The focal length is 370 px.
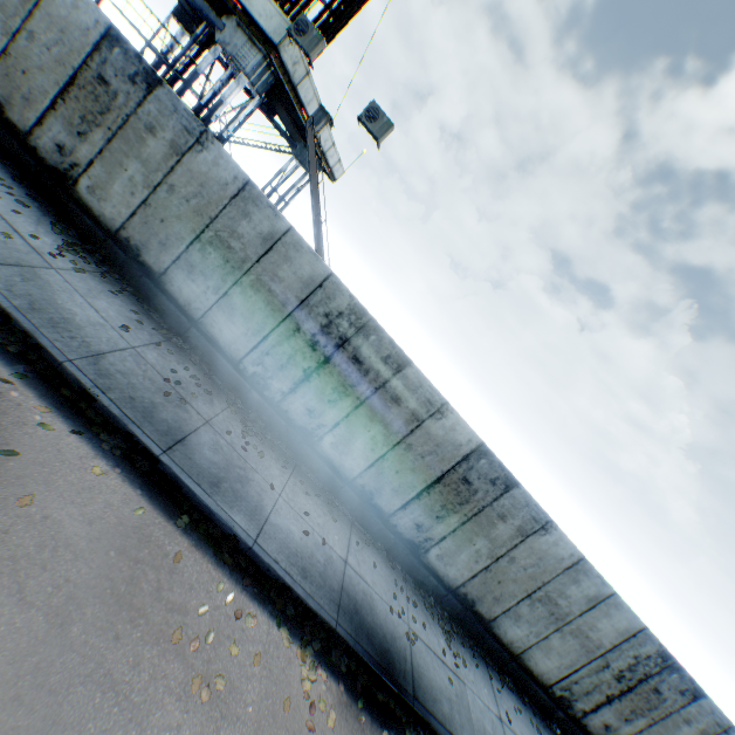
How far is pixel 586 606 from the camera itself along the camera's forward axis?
888 cm

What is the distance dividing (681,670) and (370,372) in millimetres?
10514

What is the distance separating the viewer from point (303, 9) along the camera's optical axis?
14.5 m

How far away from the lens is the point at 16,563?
3471 millimetres

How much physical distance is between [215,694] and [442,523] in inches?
226

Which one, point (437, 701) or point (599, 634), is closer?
point (437, 701)

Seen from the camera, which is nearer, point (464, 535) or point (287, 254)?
point (287, 254)

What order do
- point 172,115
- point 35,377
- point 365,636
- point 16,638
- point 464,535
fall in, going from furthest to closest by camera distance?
1. point 464,535
2. point 172,115
3. point 365,636
4. point 35,377
5. point 16,638

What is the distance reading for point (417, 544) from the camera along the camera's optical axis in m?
8.81

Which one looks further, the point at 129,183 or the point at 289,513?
the point at 129,183

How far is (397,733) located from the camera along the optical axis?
5625mm

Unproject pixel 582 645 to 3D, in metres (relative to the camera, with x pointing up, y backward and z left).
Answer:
(-6.77, -9.09, -5.22)

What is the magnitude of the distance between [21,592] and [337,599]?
4.39 metres

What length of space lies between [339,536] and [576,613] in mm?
6172

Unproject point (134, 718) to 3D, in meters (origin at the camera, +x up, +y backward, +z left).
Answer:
(-3.16, -3.37, 2.11)

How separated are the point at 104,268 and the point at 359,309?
5272mm

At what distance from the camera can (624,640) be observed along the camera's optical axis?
9.00 metres

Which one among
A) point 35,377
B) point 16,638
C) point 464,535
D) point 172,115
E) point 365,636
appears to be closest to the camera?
point 16,638

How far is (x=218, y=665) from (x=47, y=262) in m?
6.78

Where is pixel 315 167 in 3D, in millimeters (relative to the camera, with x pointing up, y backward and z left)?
(9241, -17392, 2421)

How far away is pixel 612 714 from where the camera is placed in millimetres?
9416

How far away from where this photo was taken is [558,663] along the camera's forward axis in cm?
922

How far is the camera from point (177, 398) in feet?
21.9
